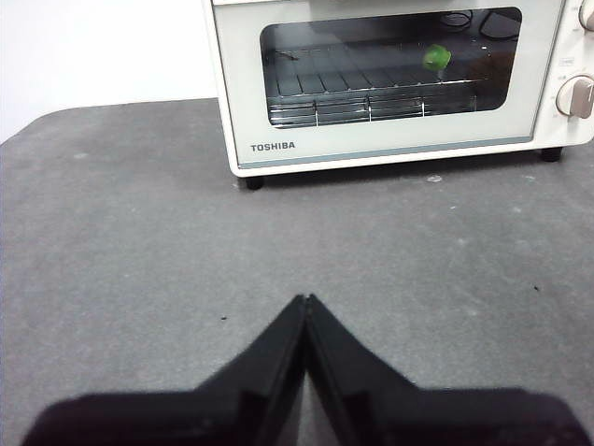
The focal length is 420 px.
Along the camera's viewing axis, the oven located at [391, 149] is 41.6 cm out.
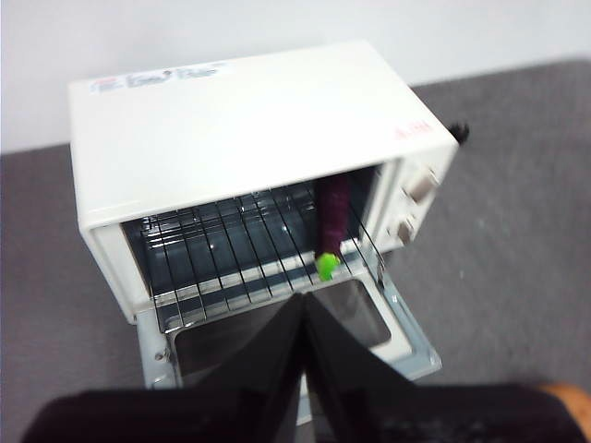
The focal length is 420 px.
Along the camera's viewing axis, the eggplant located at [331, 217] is 46.8 cm out.
